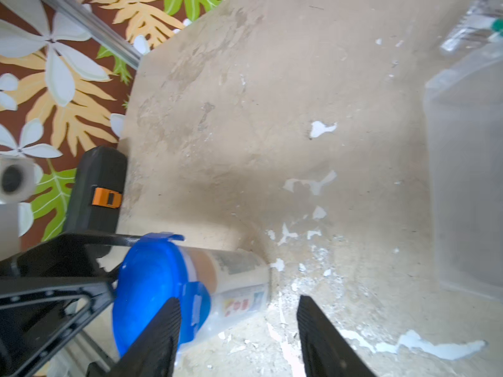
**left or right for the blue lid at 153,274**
left

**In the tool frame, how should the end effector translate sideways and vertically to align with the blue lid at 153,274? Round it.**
6 centimeters to the left and 3 centimeters down

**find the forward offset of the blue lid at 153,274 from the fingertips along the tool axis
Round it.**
around 5 centimeters

